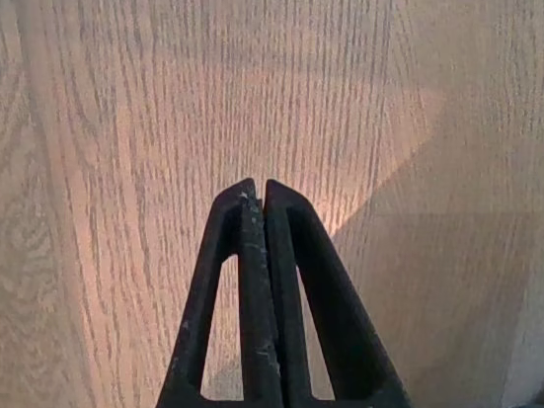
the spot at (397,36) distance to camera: 46.1 centimetres
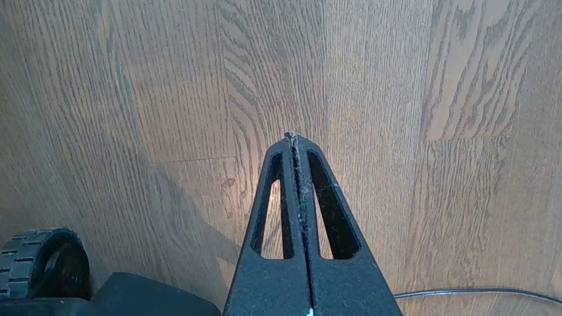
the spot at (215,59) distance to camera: 42.3 centimetres
